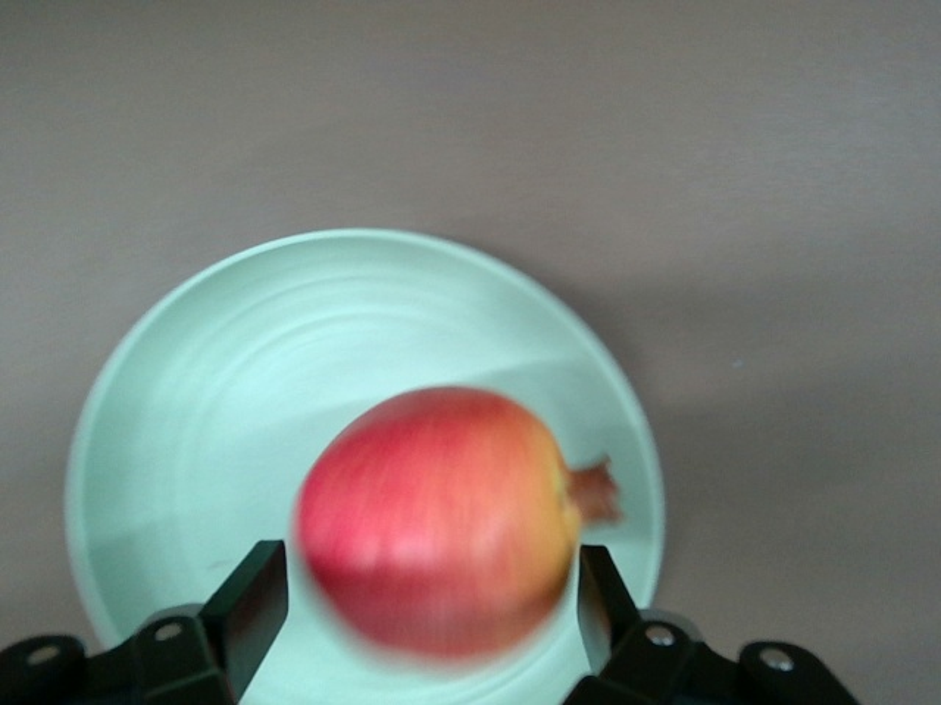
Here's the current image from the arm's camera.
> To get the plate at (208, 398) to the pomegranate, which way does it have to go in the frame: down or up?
down
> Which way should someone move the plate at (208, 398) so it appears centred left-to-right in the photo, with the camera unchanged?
right
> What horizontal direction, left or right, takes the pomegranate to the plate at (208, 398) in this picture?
left
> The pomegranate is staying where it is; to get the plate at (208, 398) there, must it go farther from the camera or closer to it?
closer
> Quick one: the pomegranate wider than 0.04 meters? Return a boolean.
true
